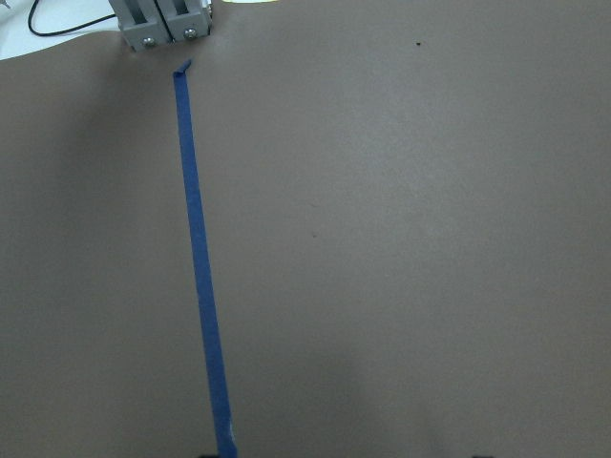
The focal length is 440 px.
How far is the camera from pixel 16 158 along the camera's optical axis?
324 mm

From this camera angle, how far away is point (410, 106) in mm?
319

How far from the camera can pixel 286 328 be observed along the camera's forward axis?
0.261 m

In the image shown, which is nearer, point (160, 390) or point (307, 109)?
point (160, 390)

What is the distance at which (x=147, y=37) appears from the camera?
0.346 metres

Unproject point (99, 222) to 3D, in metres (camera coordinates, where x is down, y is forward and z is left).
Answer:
(-0.003, 0.298, 0.140)

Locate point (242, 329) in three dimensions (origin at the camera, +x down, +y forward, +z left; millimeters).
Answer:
(61, 262, 38)

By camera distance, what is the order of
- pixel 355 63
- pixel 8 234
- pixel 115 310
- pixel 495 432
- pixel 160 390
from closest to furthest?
pixel 495 432 < pixel 160 390 < pixel 115 310 < pixel 8 234 < pixel 355 63

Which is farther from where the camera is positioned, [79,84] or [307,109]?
[79,84]

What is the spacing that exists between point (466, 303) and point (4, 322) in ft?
0.928

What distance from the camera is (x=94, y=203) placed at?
0.997 ft

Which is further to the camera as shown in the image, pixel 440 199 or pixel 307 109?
pixel 307 109

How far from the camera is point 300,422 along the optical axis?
24.0 cm

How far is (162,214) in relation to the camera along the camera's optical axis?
0.976ft

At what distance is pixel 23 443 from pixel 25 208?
15.2 cm

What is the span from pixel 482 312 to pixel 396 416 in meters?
0.078

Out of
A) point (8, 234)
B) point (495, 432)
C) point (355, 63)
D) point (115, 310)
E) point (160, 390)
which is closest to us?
point (495, 432)

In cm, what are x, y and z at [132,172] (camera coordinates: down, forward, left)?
(-3.9, 31.2, 12.3)

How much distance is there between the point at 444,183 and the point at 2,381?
29.8 centimetres

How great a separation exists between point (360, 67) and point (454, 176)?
114mm

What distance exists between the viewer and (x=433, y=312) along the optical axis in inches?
10.18

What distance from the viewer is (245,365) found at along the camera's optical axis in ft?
0.832

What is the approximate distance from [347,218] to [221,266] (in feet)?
0.281
